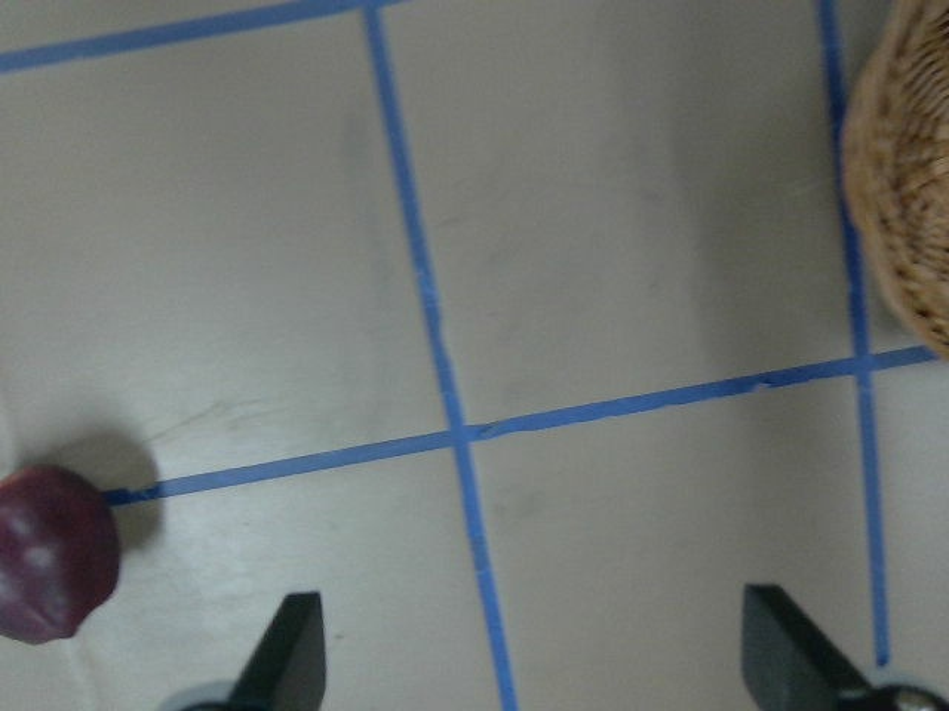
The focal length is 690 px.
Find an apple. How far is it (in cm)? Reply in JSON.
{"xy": [61, 554], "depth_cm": 34.5}
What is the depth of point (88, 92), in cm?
34.7
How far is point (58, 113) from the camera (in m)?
0.348
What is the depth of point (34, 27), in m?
0.340
